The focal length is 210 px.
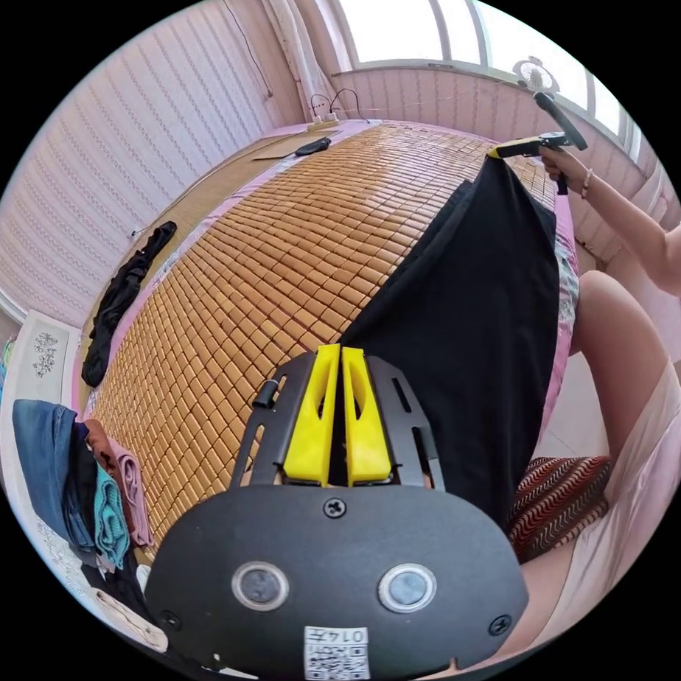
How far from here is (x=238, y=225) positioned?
1.580ft

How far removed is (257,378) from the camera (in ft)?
0.946

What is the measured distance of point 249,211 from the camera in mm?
504

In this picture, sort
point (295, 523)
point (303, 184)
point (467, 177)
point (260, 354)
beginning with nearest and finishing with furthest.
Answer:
point (295, 523) < point (260, 354) < point (467, 177) < point (303, 184)

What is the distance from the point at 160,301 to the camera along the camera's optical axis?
0.449 metres

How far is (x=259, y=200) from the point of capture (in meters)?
0.522

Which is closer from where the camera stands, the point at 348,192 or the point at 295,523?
the point at 295,523

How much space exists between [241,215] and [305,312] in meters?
0.440

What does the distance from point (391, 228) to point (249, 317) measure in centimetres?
30.4

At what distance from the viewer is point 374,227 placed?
0.364 m

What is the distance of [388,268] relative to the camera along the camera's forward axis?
316 millimetres

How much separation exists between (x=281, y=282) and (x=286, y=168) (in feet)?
1.925

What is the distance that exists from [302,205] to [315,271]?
0.236 m

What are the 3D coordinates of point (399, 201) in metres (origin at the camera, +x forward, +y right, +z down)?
(0.384, 0.128, -0.303)

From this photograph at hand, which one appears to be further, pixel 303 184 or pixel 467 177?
pixel 303 184

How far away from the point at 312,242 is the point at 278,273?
92mm

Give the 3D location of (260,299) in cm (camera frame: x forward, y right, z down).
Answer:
(35.0, -14.2, -7.3)

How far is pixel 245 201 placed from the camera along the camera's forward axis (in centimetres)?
54.4

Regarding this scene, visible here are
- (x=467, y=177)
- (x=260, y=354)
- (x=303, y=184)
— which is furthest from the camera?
(x=303, y=184)

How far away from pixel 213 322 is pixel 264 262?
0.155m

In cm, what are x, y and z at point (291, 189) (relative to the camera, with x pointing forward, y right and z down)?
(50.1, -14.2, -43.9)

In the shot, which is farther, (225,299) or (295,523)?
(225,299)

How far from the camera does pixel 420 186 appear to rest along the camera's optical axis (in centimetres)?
39.6
